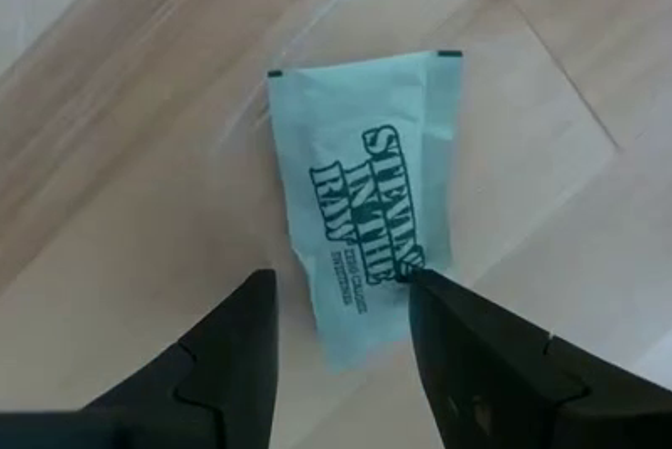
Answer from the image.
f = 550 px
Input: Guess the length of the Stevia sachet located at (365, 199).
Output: 59 mm
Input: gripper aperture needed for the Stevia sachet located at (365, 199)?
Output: 32 mm
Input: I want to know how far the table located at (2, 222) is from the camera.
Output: 100 mm
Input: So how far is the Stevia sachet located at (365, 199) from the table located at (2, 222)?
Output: 68 mm
